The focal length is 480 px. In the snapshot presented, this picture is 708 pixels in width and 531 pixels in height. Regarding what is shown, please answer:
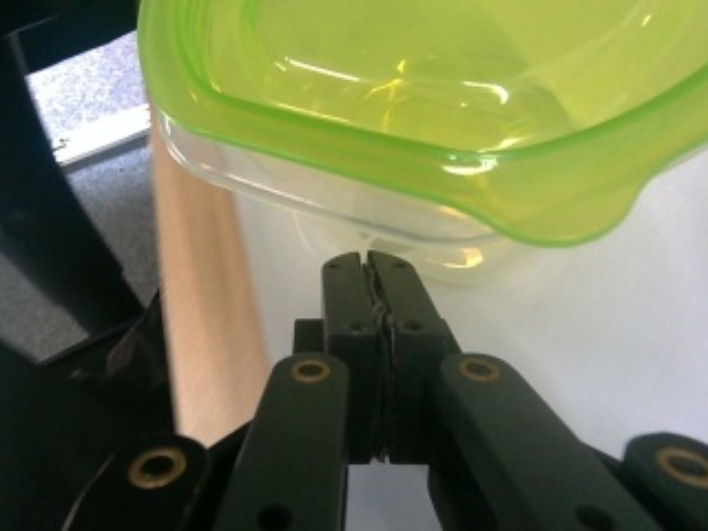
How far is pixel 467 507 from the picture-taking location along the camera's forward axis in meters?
0.063

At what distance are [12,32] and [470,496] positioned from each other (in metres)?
0.248

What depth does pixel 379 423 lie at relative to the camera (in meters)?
0.082

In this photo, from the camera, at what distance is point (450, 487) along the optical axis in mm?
69

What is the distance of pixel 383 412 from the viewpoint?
81 millimetres

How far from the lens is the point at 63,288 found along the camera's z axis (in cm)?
33.8

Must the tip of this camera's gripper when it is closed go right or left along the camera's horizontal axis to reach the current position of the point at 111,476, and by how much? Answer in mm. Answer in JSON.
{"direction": "left", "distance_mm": 29}

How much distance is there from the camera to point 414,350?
3.11 inches

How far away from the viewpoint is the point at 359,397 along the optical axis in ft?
0.264

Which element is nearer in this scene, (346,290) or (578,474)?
(578,474)

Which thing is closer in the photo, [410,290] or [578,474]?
[578,474]

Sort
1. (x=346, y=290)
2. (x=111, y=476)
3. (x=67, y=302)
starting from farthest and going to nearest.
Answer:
(x=67, y=302) > (x=346, y=290) > (x=111, y=476)

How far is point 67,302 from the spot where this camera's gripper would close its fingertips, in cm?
32.5

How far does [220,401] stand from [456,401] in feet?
0.255

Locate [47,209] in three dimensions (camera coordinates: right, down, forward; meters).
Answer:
(-0.195, -0.036, 0.293)

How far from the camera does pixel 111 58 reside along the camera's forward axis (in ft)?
3.719

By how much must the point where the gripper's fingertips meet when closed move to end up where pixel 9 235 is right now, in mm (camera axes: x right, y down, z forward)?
(-220, -25, 177)

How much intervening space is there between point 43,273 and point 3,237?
3.9 cm

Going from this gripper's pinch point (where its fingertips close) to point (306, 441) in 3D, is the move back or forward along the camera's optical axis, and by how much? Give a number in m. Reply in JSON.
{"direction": "back", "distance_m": 0.054}

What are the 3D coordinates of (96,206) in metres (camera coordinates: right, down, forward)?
(-0.538, -0.123, 0.966)

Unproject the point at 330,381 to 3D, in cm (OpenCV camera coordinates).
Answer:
(-0.3, 1.7, 6.9)

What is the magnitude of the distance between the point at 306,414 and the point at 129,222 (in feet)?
3.237

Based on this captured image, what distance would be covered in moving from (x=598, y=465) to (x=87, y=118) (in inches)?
49.37

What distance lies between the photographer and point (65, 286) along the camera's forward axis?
0.337 meters

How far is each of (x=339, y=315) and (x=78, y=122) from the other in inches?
47.89

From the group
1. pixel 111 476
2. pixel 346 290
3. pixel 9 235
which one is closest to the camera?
pixel 111 476

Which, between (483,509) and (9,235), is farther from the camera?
(9,235)
